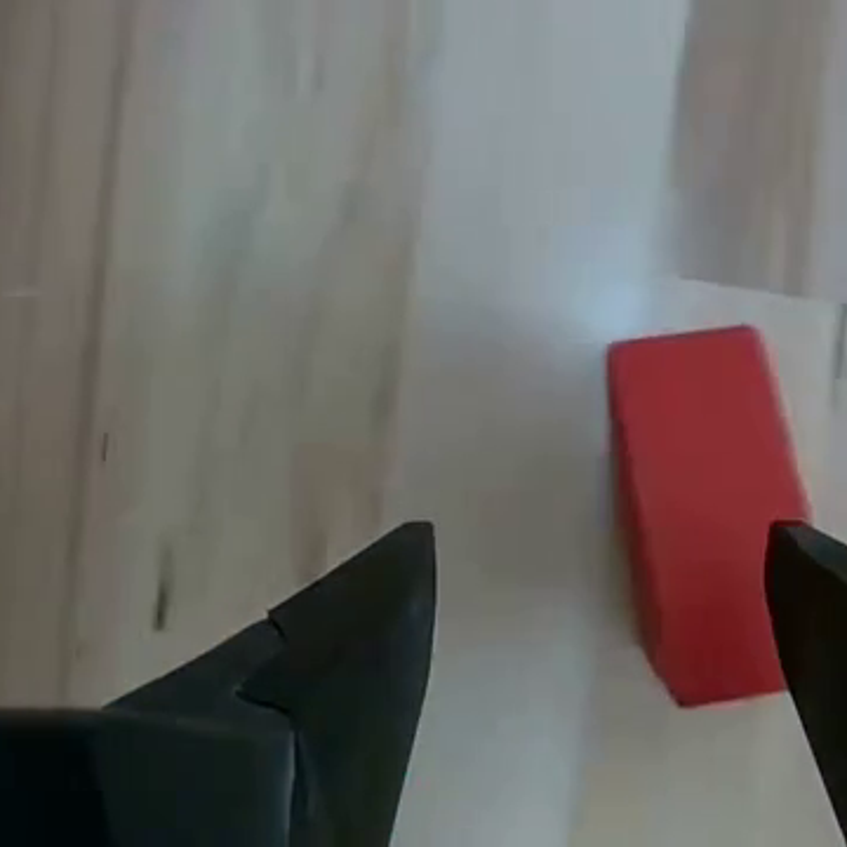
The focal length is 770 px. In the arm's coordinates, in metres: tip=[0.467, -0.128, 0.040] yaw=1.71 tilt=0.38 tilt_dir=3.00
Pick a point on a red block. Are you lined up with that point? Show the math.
Red block: pixel (704, 514)
Spot straight below the gripper: (555, 524)
Error right in the image: about 0.025 m
Error up in the image: about 0.004 m
Image right, in the arm's axes = (cos(yaw), sin(yaw)) = (cos(1.71), sin(1.71)) = (-0.139, 0.990)
Image up, in the arm's axes = (-sin(yaw), cos(yaw)) = (-0.990, -0.139)
Move = error right * image right + error up * image up = 0.025 * (-0.139, 0.990) + 0.004 * (-0.990, -0.139) = (-0.007, 0.024) m
Goal = tip + move = (0.467, -0.128) + (-0.007, 0.024) = (0.460, -0.104) m
Length of the move = sqrt((-0.007)^2 + 0.024^2) = 0.025 m
Lined up (within 0.02 m)? 0.025 >= 0.02, so no
